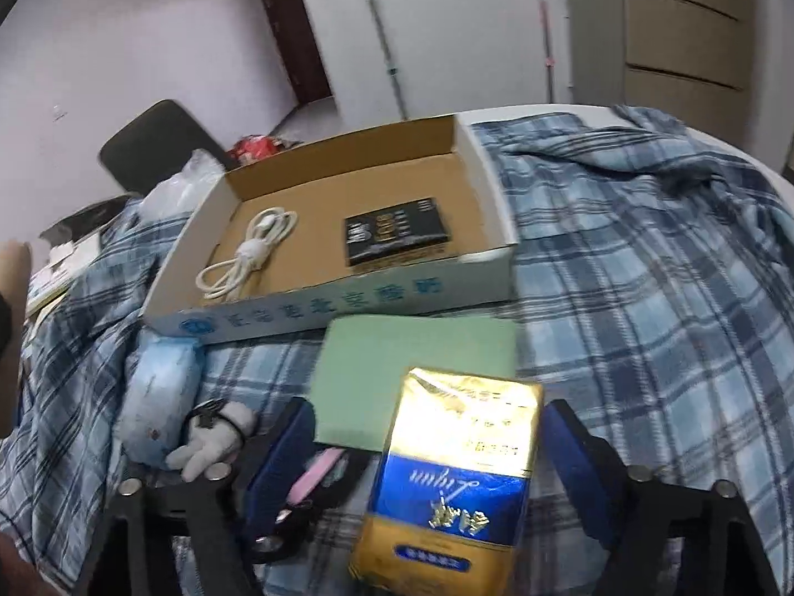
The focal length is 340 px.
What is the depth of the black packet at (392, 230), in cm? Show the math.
Physical span: about 6.1 cm
Endpoints: (345, 243), (441, 218)
Span in pixels = sqrt((441 - 345)^2 + (243 - 218)^2) = 99 px
Depth = focal length * physical span / span in pixels = 340 * 6.1 / 99 = 20.9 cm
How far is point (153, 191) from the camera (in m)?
0.297
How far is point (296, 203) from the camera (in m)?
0.285
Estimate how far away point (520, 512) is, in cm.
8.5
